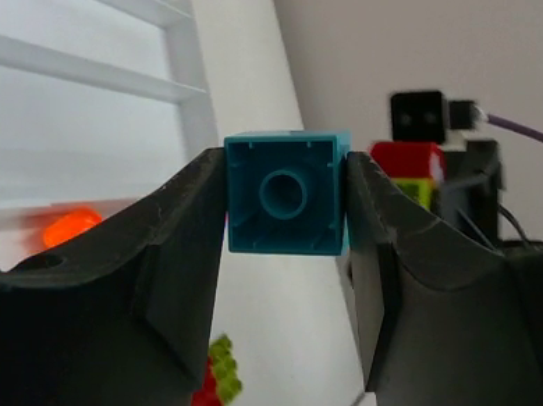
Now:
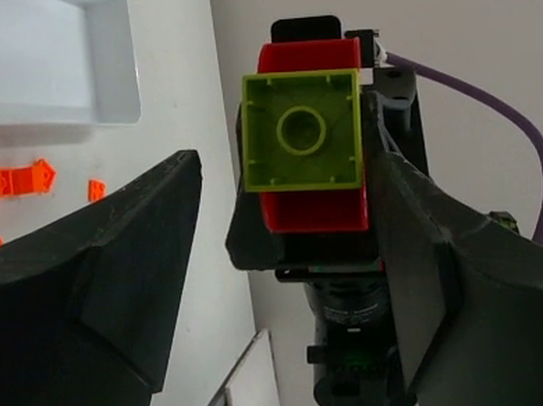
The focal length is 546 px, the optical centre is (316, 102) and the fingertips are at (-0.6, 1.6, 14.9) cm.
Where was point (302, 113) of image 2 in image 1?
[284, 177]
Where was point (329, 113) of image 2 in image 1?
[310, 177]
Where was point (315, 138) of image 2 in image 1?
[298, 202]
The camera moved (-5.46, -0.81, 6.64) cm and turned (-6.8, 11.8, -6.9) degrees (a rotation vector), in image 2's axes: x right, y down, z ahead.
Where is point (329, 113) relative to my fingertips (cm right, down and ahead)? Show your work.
In image 1: (310, 177)
Lens distortion: small
Corrected for the turn = (310, 177) rotated by (6.8, -11.8, 6.9) degrees = (191, 105)
Shift in x = 191 - 329 = -138 px
Pixels from centre = 191 - 316 = -125 px
Depth = (focal length * move right - pixels from centre * move ahead) / shift = (546 * (-5.46) - (-125) * 6.64) / (-138) = (-2981.16 - (-830)) / (-138) = -2151.16 / (-138) = 15.6 cm
Right of the camera = (x - centre x) * depth / focal length = (329 - 316) * 15.6 / 546 = 0.4 cm
Down from the camera = (y - centre y) * depth / focal length = (113 - 102) * 15.6 / 546 = 0.3 cm
Offset = (right, down, depth) - fingertips = (0.4, 0.3, 15.6) - (-0.6, 1.6, 14.9) = (1.0, -1.3, 0.7) cm
Between the fingers? maybe
